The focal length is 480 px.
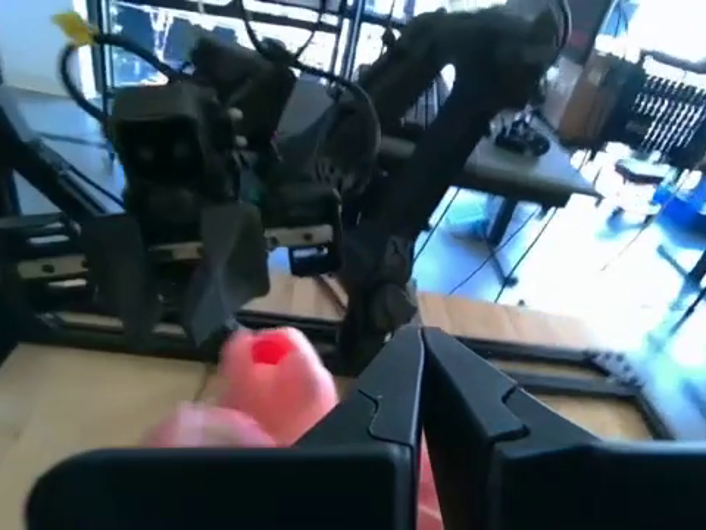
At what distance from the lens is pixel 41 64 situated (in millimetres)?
2848

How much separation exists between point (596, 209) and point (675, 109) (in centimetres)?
160.8

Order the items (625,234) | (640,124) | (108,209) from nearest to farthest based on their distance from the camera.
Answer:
1. (108,209)
2. (640,124)
3. (625,234)

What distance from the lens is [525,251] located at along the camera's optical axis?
2.760 m

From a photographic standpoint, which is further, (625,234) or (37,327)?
(625,234)

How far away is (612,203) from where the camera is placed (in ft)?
11.411

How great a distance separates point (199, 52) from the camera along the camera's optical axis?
0.306 m

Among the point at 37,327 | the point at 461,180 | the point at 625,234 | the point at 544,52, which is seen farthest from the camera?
the point at 625,234

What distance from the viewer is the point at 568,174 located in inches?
35.31

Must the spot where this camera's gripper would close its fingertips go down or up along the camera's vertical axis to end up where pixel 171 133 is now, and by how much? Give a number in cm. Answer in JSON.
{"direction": "up", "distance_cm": 8.8}

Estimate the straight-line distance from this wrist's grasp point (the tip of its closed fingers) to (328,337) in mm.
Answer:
477

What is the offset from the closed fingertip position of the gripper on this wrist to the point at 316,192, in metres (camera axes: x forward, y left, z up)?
(0.170, 0.037, 0.061)

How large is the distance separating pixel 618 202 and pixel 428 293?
3353 mm

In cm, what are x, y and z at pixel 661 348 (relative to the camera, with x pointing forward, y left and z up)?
(232.8, -157.0, -42.4)

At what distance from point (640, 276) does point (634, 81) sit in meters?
1.449

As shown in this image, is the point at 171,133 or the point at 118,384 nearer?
the point at 171,133

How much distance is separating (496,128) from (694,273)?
9.213ft

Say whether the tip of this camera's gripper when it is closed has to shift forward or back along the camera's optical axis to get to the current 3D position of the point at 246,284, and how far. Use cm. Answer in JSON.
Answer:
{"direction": "forward", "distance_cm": 16.0}

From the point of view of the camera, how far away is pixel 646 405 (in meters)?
0.590

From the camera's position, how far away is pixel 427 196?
17.80 inches

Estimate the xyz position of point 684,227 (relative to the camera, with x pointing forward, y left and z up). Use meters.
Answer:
(3.533, -2.571, 0.291)

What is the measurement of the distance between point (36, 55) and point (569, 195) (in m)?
3.128

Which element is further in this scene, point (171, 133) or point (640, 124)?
point (640, 124)

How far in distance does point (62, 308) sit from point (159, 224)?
7.6cm

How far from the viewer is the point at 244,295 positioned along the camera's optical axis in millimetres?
269

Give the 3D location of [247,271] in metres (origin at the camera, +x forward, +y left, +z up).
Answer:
(0.267, 0.057, -0.004)

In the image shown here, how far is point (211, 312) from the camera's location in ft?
0.780
